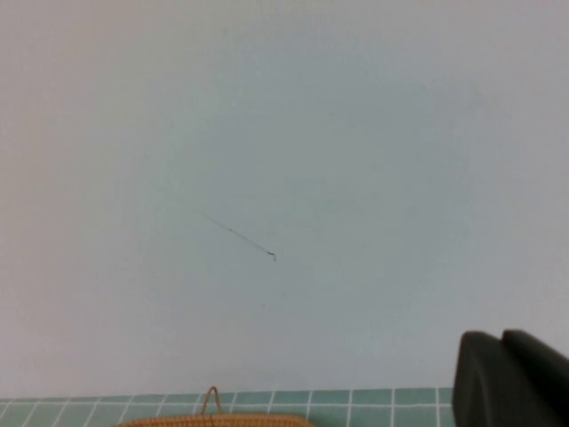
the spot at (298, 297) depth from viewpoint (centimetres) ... 57
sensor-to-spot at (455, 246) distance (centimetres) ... 51
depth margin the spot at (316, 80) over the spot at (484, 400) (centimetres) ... 36
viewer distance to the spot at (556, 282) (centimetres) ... 52
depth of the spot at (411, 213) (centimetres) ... 50
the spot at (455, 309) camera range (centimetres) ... 55
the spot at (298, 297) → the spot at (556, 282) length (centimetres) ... 25
